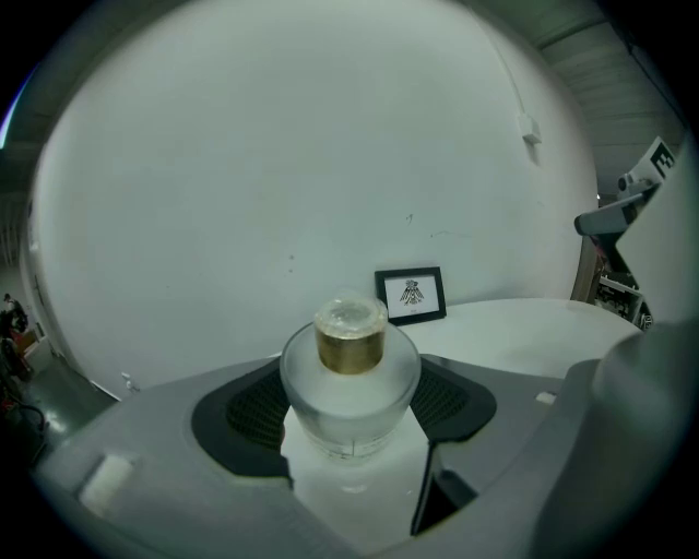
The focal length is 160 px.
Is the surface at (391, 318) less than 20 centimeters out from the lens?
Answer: nope
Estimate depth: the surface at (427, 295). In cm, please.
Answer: 33.5 centimeters
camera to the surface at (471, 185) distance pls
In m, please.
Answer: 0.314 meters
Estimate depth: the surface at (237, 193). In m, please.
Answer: 0.254 meters
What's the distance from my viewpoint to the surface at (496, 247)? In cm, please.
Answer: 36.8 centimeters
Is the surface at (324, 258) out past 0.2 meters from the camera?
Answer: yep
